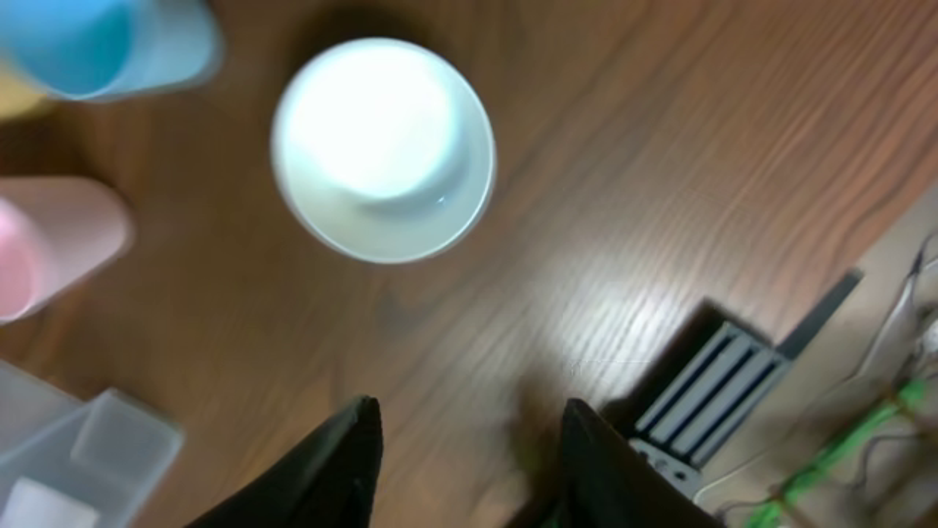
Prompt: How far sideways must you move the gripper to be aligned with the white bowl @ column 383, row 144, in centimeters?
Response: Left by 5.3 centimeters.

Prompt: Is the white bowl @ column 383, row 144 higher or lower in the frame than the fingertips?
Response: Higher.

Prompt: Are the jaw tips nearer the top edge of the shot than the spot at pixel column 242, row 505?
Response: Yes.

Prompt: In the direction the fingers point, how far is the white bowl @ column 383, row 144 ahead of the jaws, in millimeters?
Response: 231 millimeters.

